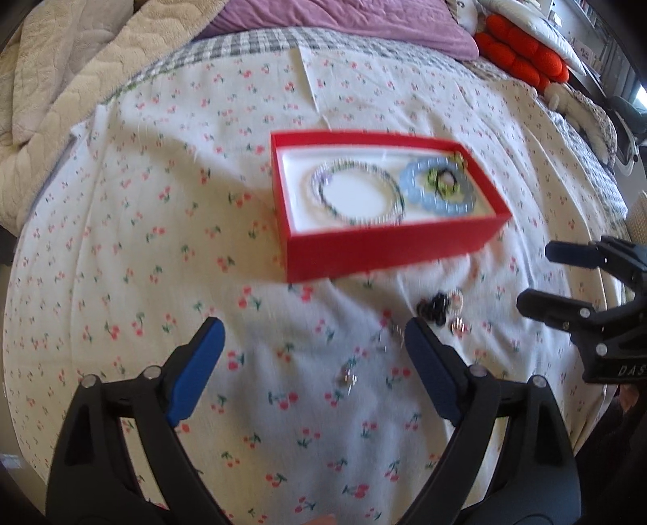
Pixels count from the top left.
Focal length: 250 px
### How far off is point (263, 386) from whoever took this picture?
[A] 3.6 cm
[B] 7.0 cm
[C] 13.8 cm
[C]

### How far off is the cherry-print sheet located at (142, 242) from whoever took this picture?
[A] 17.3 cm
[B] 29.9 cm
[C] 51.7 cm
[A]

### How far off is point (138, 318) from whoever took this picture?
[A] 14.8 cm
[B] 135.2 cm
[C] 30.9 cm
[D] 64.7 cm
[A]

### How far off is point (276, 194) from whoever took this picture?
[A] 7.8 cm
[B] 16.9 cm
[B]

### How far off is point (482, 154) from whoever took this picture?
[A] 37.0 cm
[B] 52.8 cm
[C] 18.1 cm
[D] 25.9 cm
[D]

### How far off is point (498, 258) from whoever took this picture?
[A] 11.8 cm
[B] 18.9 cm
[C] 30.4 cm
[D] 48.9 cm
[B]

